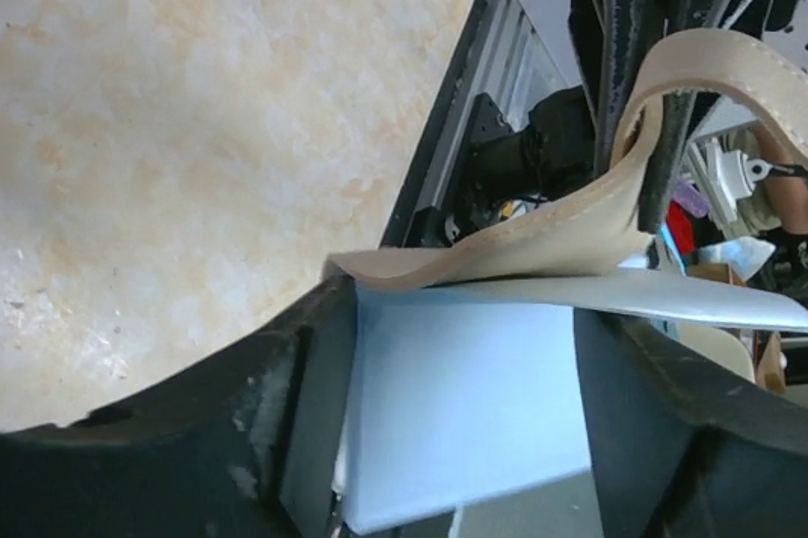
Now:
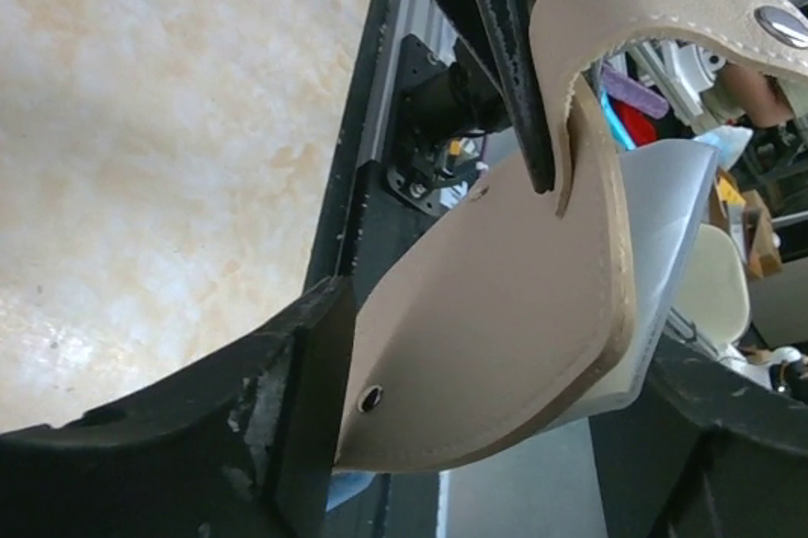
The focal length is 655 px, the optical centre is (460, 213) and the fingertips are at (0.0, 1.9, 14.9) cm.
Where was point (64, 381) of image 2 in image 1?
[119, 368]
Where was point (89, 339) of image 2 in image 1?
[150, 330]
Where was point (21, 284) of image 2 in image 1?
[100, 264]
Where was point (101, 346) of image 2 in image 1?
[159, 340]
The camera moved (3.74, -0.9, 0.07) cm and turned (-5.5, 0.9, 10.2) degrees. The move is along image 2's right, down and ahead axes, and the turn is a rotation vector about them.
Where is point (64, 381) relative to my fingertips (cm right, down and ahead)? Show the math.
Same point in image 1: (119, 368)
Lens distortion: small
Without the rotation = (119, 368) rotated by (5.5, -0.9, -10.2) degrees = (141, 362)
Disparity in x = 141 - 64 = 77 px
Pixels from centre = 141 - 460 = -319 px
Depth = (focal length × move right - pixels from centre × move ahead) / disparity = (655 × 3.74 - (-319) × 0.07) / 77 = (2449.7 - (-22.33)) / 77 = 2472.03 / 77 = 32.1 cm
Right of the camera ≈ -19.7 cm
Down from the camera ≈ 8.4 cm
From the fingertips = (right, down, depth) - fingertips = (-19.7, 8.4, 32.1) - (0.0, 1.9, 14.9) = (-19.7, 6.5, 17.2) cm
Between the fingers? no
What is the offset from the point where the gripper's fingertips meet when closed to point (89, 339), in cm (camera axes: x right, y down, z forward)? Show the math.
Same point in image 1: (150, 330)
Lens distortion: small
Without the rotation = (150, 330) rotated by (5.5, -0.9, -10.2) degrees = (162, 320)
Disparity in x = 162 - 89 = 73 px
Pixels from centre = 162 - 460 = -298 px
Depth = (focal length × move right - pixels from centre × move ahead) / disparity = (655 × 3.74 - (-298) × 0.07) / 73 = (2449.7 - (-20.86)) / 73 = 2470.56 / 73 = 33.8 cm
Right of the camera ≈ -19.3 cm
Down from the camera ≈ 6.6 cm
From the fingertips = (right, down, depth) - fingertips = (-19.3, 6.6, 33.8) - (0.0, 1.9, 14.9) = (-19.3, 4.7, 18.9) cm
Between the fingers? no
